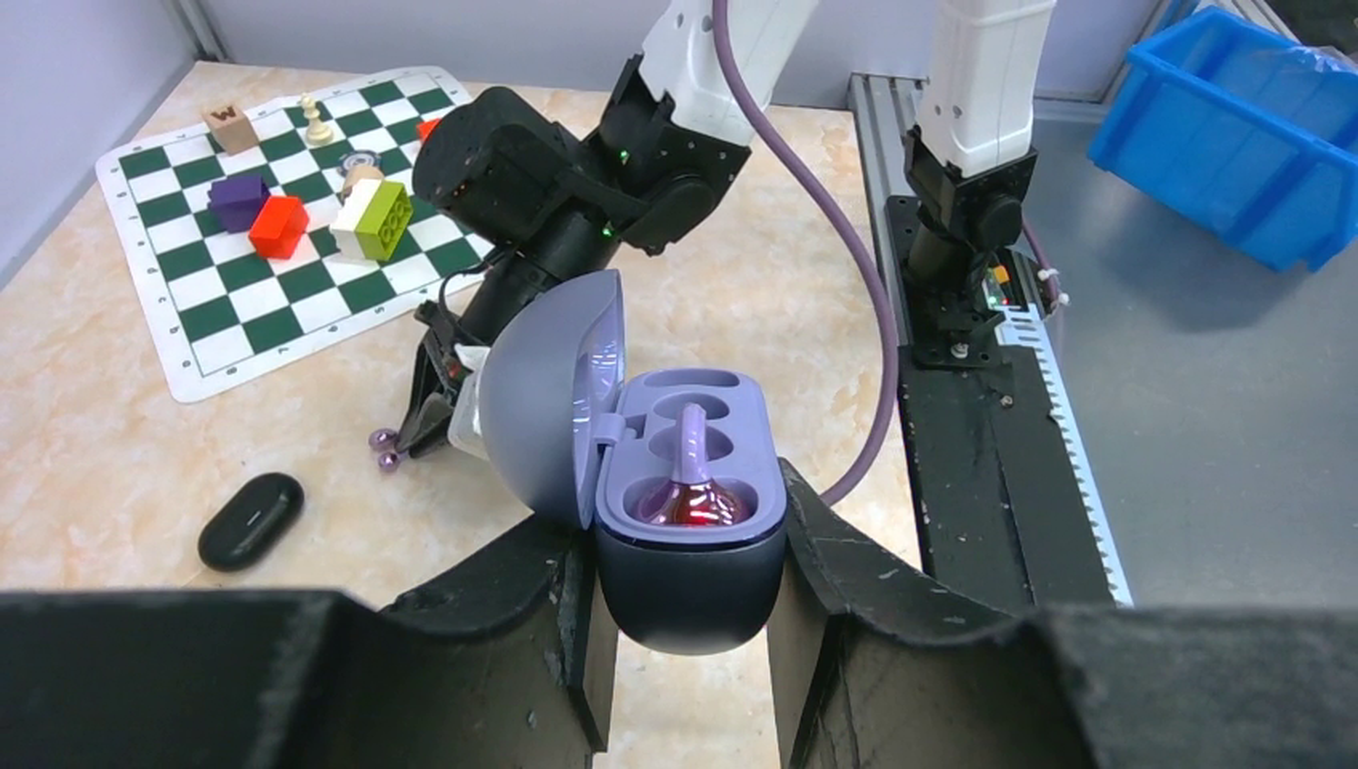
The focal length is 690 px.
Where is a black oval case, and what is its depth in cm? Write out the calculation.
Pixel: (242, 532)
Edge pixels: (229, 501), (273, 545)
Span in the image = √((273 - 229)² + (545 - 501)²) = 62 px
Physical span ≈ 3.9 cm
Depth = focal length · physical span / span in the image = 690 · 3.9 / 62 = 43.4 cm
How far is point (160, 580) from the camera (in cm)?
41.7
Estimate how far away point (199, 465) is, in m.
0.463
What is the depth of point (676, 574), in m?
0.088
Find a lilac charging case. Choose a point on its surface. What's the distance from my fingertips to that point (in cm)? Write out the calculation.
Where the fingertips would meet: pixel (690, 474), depth ≈ 14.9 cm
Lilac charging case: pixel (577, 425), depth ≈ 9.3 cm
Forward = object depth - fingertip depth = 9.3 - 14.9 = -5.6 cm
Right of the fingertips ≈ -1.5 cm
Down from the fingertips ≈ -1.4 cm
Distance = √(forward² + right² + down²) = √((-5.6)² + (-1.5)² + (-1.4)²) = 6.0 cm
